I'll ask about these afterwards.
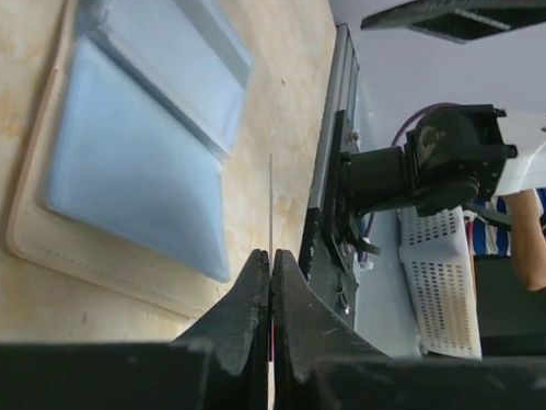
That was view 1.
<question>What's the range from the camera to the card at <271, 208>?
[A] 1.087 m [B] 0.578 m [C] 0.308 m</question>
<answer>[C] 0.308 m</answer>
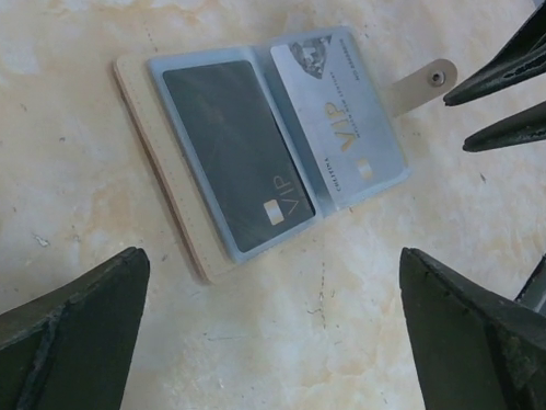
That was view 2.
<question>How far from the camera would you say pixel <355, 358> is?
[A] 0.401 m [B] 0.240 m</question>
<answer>[B] 0.240 m</answer>
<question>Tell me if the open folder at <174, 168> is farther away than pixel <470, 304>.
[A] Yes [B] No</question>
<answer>[A] Yes</answer>
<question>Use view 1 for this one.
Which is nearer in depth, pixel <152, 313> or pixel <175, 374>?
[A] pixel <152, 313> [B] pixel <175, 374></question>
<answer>[B] pixel <175, 374></answer>
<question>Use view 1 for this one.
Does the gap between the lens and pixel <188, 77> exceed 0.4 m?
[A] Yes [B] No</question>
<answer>[B] No</answer>
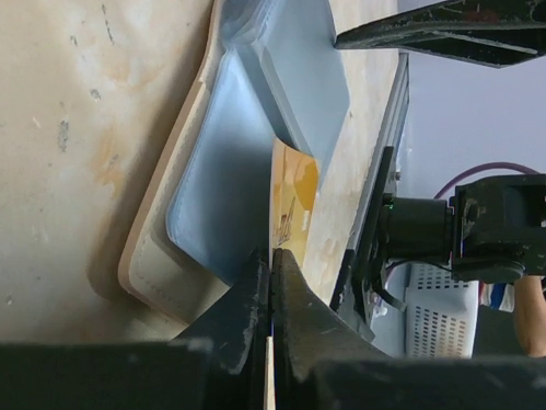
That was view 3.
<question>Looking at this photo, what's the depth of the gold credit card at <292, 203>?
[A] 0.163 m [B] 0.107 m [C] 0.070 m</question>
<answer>[A] 0.163 m</answer>
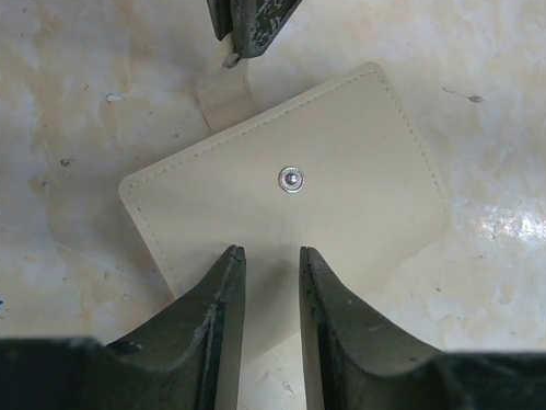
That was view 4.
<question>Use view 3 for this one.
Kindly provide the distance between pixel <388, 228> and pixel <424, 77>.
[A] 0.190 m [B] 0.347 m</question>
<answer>[B] 0.347 m</answer>
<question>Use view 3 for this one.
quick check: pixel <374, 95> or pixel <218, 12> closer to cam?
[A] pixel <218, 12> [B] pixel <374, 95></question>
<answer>[A] pixel <218, 12></answer>
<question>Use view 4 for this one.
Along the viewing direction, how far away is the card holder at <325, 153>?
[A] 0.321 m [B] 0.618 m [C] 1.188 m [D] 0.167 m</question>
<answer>[D] 0.167 m</answer>
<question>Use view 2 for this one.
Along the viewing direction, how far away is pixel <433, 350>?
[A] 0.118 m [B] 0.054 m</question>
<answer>[A] 0.118 m</answer>
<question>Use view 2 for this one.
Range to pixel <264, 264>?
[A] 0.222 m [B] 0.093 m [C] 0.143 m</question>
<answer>[A] 0.222 m</answer>
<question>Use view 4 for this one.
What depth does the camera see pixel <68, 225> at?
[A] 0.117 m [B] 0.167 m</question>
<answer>[B] 0.167 m</answer>
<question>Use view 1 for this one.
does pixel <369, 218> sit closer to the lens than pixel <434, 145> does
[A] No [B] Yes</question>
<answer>[A] No</answer>
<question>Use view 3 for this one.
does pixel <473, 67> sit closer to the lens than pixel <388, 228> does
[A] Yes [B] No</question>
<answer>[B] No</answer>
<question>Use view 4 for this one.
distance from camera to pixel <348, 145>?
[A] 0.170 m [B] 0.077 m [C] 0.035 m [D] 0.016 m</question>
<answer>[A] 0.170 m</answer>
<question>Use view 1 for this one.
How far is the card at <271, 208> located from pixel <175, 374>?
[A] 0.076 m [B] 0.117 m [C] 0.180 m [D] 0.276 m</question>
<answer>[D] 0.276 m</answer>
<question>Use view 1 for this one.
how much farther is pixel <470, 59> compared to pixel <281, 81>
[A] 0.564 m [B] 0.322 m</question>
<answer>[B] 0.322 m</answer>
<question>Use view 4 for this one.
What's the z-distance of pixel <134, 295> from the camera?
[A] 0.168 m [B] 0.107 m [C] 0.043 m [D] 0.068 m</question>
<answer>[A] 0.168 m</answer>
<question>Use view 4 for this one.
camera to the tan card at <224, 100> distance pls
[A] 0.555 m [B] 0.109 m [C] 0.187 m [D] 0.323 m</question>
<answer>[C] 0.187 m</answer>
